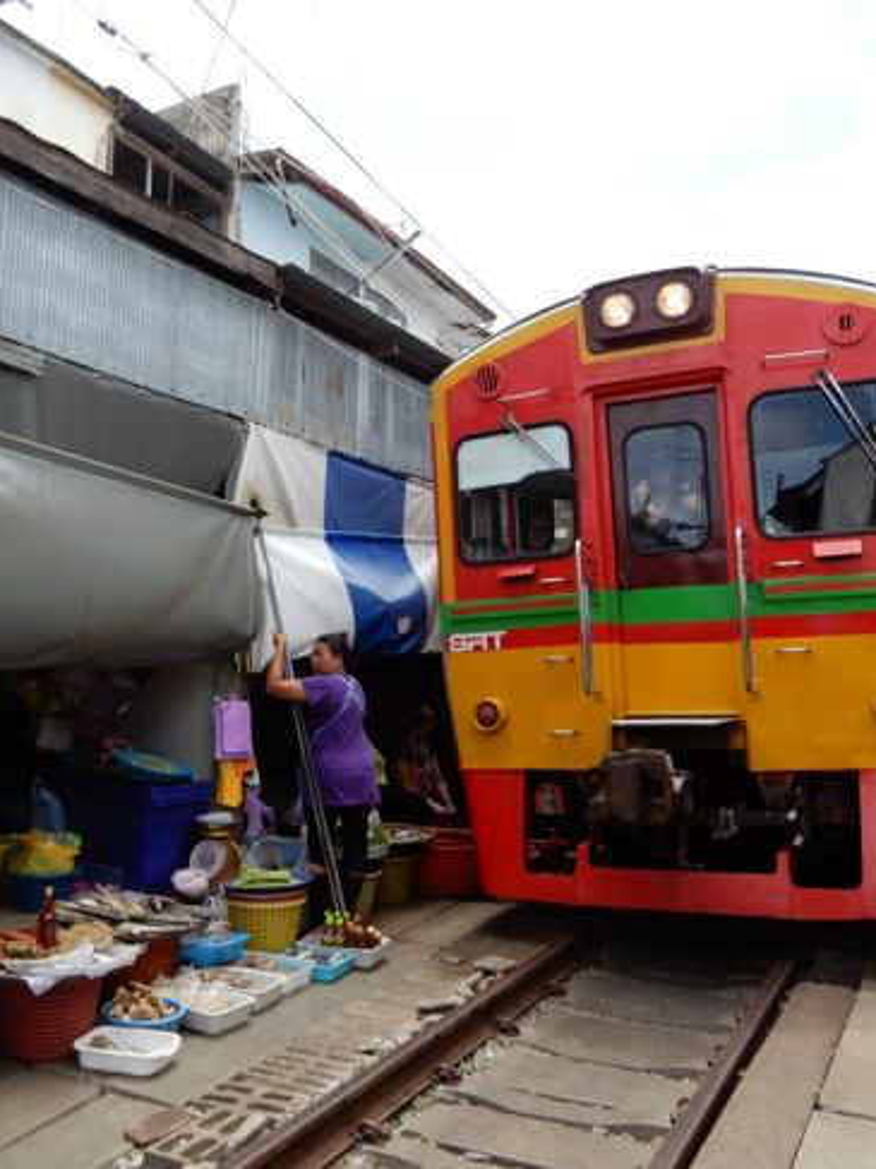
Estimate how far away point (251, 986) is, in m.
5.160
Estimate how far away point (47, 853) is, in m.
5.824
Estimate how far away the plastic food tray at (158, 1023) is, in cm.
449.2
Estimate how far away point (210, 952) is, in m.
5.430
